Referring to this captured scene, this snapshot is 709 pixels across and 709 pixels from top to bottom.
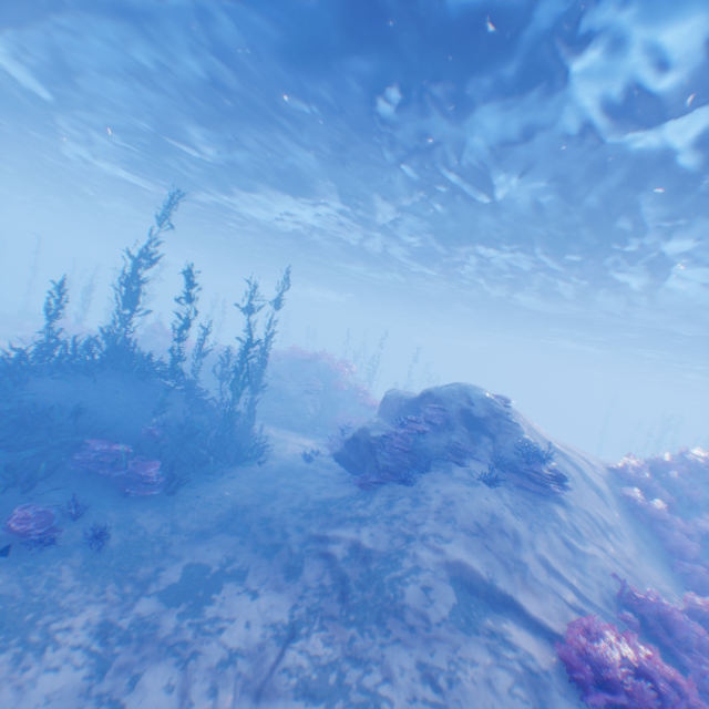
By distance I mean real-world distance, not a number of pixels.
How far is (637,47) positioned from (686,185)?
5.98 m

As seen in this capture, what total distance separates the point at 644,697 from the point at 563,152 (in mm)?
13238

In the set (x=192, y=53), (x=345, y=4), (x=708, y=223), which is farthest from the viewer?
(x=708, y=223)

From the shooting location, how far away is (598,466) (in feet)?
40.4

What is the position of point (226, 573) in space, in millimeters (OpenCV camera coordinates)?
(-2721, 4653, 7539)

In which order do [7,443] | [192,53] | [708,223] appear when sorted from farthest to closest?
1. [708,223]
2. [192,53]
3. [7,443]

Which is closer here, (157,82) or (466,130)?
(466,130)

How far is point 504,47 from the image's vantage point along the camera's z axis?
8445 mm

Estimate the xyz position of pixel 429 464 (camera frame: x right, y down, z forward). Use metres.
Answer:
(2.15, 3.17, 10.20)

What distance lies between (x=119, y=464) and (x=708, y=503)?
61.2ft

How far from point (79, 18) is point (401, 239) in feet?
54.6

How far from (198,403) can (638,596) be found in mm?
13917

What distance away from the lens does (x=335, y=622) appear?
20.9 ft

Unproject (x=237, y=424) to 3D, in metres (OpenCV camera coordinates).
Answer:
(-5.19, 3.12, 15.74)

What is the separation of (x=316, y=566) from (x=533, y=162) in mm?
13911

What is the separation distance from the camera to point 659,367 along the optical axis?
1624 inches

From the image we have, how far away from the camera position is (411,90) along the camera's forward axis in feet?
34.3

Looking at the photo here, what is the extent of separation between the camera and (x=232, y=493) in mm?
10227

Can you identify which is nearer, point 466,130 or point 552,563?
point 552,563

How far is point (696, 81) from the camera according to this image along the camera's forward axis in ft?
26.5

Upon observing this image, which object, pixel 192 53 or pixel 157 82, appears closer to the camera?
pixel 192 53

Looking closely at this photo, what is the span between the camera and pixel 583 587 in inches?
303

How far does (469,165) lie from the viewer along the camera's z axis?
13281 mm
